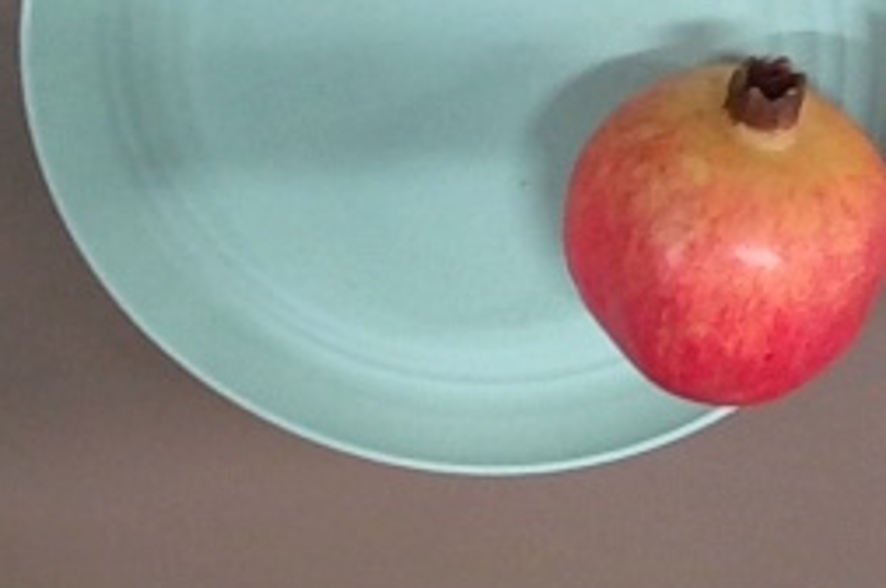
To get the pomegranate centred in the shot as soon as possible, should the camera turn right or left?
Right
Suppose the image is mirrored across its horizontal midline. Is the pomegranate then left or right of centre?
Right
